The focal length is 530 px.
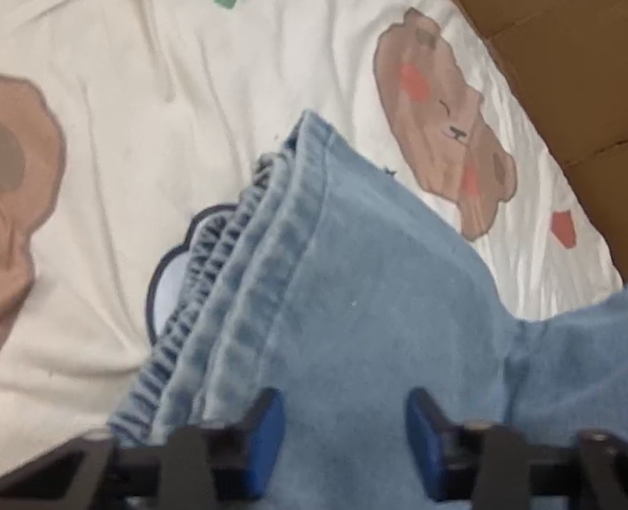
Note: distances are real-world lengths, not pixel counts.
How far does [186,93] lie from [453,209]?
209mm

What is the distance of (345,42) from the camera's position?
347 millimetres

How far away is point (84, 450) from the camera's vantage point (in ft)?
0.286

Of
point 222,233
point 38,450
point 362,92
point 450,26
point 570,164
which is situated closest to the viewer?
point 38,450

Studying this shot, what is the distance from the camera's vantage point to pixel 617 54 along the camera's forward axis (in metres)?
0.564

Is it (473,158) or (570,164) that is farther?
(570,164)

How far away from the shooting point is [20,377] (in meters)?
0.161

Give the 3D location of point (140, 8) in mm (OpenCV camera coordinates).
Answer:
(-89, -126, 240)

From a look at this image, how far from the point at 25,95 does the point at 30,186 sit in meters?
0.041

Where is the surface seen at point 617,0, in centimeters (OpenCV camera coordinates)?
(37.1, -32.4, 52.8)

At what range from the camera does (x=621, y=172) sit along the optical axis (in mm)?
605

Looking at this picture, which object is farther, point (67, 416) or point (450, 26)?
point (450, 26)

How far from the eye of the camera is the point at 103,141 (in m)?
0.211

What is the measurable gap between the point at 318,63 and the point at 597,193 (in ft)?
1.614

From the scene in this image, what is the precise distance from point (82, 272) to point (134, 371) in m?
0.042

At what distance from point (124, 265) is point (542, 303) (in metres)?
0.374

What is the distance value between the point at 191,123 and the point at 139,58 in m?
0.042

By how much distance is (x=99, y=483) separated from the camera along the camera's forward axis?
7.6 cm

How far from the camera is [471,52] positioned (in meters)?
0.496

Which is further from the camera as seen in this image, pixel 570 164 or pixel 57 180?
pixel 570 164

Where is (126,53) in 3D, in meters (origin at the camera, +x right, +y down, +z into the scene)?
(-0.090, -0.096, 0.229)

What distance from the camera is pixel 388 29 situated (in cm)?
39.2

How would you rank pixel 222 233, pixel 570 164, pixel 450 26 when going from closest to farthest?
pixel 222 233, pixel 450 26, pixel 570 164
